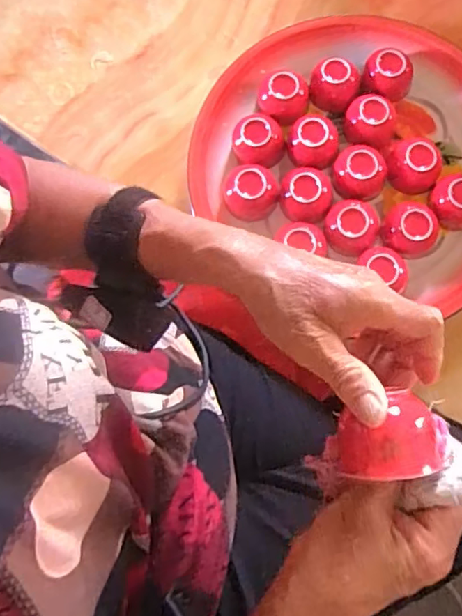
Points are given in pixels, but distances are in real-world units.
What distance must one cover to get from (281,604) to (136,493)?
0.097 m

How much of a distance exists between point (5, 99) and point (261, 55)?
29.1 cm

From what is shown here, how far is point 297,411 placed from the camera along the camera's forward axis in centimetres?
51.3

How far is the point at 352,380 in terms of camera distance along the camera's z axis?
11.36 inches

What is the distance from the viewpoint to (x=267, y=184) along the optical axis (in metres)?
0.538

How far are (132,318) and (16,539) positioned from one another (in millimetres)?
148

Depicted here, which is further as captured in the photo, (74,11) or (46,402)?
(74,11)

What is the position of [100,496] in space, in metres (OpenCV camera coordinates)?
(-0.062, 0.089, 0.312)

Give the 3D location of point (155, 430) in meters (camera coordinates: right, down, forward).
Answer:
(-0.049, 0.080, 0.420)

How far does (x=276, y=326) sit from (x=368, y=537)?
0.116 metres

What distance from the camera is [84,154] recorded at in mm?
596

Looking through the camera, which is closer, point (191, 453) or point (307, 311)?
point (307, 311)

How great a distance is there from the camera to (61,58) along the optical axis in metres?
0.621

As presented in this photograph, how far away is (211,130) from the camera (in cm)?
58.2

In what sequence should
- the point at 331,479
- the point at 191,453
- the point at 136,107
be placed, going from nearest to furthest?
the point at 331,479 < the point at 191,453 < the point at 136,107

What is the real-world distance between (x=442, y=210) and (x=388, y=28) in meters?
0.210

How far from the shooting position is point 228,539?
1.493 ft

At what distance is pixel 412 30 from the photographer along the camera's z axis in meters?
0.540

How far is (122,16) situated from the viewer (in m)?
0.616

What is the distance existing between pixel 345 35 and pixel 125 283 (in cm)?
38.0

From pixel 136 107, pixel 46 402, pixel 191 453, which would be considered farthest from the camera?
pixel 136 107

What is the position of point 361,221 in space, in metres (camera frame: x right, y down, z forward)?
(0.125, -0.083, 0.515)
